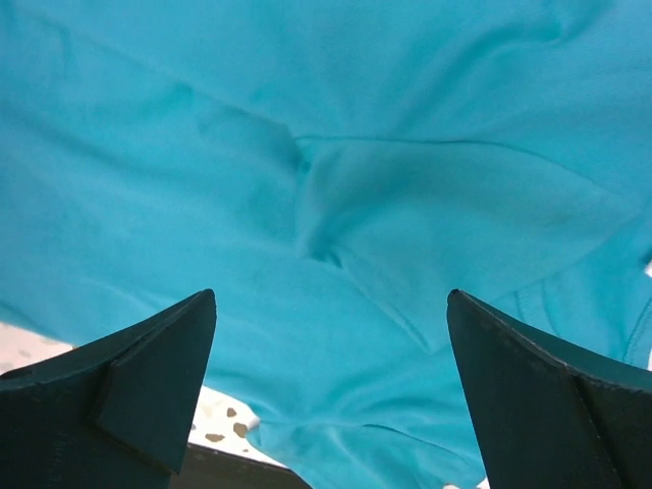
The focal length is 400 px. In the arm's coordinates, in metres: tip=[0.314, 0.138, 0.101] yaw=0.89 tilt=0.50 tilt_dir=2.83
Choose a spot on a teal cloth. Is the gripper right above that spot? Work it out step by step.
Teal cloth: at (331, 163)
Going straight down, the gripper lands at: (361, 219)
Offset right in the image: about -0.018 m
Offset up in the image: about 0.032 m
Image right, in the arm's axes = (cos(yaw), sin(yaw)) = (cos(0.89), sin(0.89)) = (0.629, 0.777)
Image up, in the arm's axes = (-sin(yaw), cos(yaw)) = (-0.777, 0.629)
Move = offset right * image right + offset up * image up = -0.018 * (0.629, 0.777) + 0.032 * (-0.777, 0.629) = (-0.036, 0.006) m
Goal = tip + move = (0.314, 0.138) + (-0.036, 0.006) = (0.278, 0.144) m
Distance to move = sqrt((-0.036)^2 + 0.006^2) = 0.036 m
Lined up (within 0.02 m)? 0.036 >= 0.02, so no
